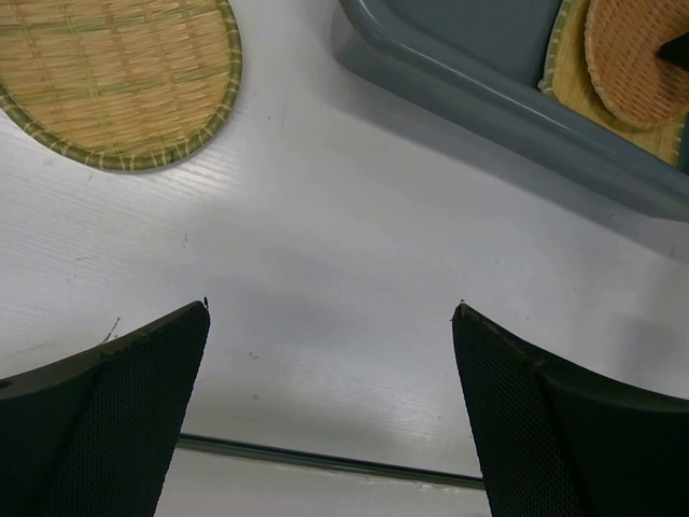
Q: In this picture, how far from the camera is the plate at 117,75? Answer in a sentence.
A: Relative to the camera, the plate at 117,75 sits at a depth of 12 inches.
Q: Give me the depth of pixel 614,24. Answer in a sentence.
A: From the lens, pixel 614,24 is about 17 inches away.
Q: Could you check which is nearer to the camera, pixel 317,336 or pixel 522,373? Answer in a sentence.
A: Weighing pixel 317,336 against pixel 522,373 for camera distance, the nearer is pixel 522,373.
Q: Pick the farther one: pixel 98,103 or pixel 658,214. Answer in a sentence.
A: Comparing how far pixel 98,103 and pixel 658,214 are from the camera, the farther is pixel 658,214.
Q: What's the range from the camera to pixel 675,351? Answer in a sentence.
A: Relative to the camera, pixel 675,351 sits at a depth of 22 inches.
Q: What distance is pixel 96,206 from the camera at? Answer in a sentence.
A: From the look of it, pixel 96,206 is 13 inches from the camera.
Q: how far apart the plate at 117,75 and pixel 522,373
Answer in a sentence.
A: The Euclidean distance from the plate at 117,75 to pixel 522,373 measures 14 inches.
